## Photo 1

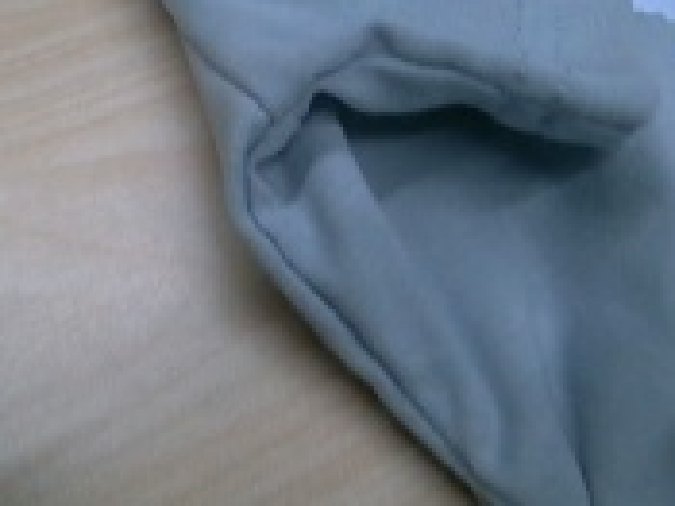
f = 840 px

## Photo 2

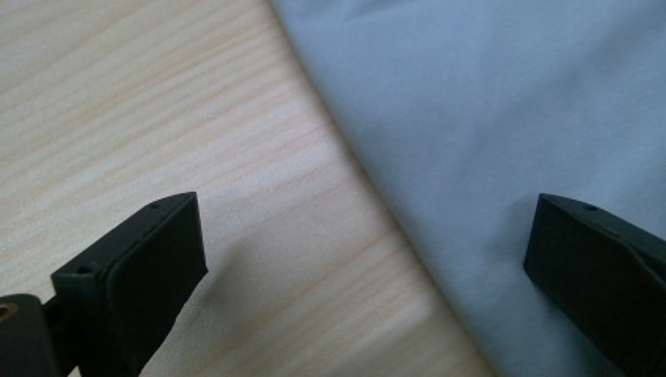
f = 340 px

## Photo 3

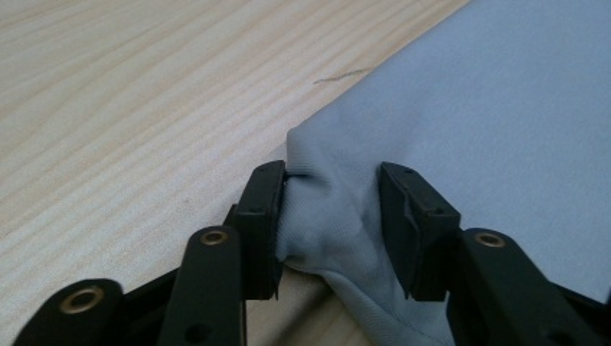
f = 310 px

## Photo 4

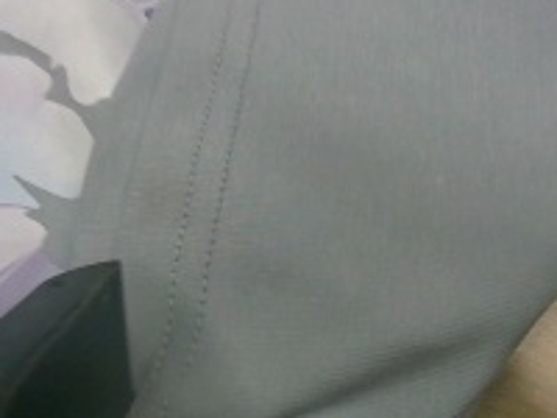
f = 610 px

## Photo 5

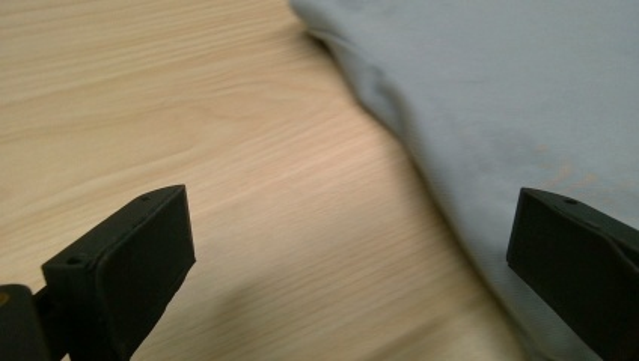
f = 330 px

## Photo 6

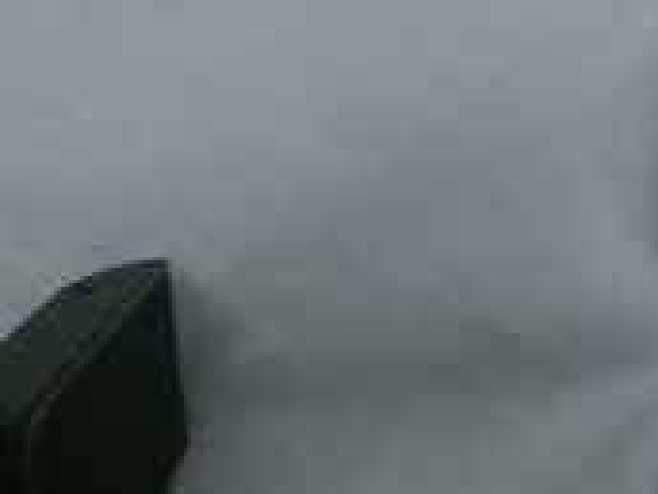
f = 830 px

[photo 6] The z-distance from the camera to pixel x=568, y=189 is 10.9 cm.
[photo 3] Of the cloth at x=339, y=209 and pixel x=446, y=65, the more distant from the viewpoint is pixel x=446, y=65.
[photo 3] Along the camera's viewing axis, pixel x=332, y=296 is 9.6 cm out.
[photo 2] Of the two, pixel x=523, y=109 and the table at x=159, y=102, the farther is the table at x=159, y=102.
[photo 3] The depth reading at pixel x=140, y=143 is 12.0 cm.
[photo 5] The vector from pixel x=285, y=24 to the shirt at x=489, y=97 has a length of 11.8 cm.
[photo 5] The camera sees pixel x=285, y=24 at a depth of 19.0 cm.
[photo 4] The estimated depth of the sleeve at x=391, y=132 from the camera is 10.1 cm.
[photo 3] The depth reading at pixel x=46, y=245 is 10.1 cm.
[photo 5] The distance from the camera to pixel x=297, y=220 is 12.5 cm.
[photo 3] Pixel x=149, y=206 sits 10.8 cm from the camera.
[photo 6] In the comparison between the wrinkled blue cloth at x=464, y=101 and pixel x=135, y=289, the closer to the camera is pixel x=135, y=289.
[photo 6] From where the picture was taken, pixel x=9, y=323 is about 9.8 cm away.
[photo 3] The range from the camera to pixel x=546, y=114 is 13.3 cm.
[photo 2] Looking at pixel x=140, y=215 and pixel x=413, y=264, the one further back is pixel x=413, y=264.
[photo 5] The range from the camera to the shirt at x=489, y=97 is 15.8 cm.
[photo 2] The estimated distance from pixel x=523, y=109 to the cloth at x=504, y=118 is 0.7 cm.
